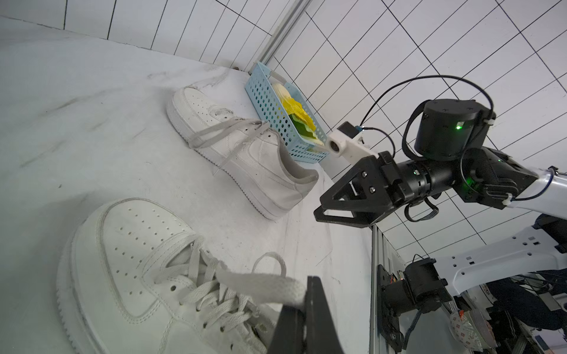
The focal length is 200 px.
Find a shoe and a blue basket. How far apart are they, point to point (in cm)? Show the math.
Shoe: at (239, 143), depth ≈ 31.6 cm
Blue basket: at (304, 151), depth ≈ 54.1 cm
Gap in the image plane ≈ 11.7 cm
Depth gap = 54.1 - 31.6 = 22.5 cm
Distance = sqrt(gap in the image plane^2 + depth gap^2) = sqrt(11.7^2 + 22.5^2) = 25.4 cm
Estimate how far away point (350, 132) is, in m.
0.275
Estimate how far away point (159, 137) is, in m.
0.300
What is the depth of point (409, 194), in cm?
21.3
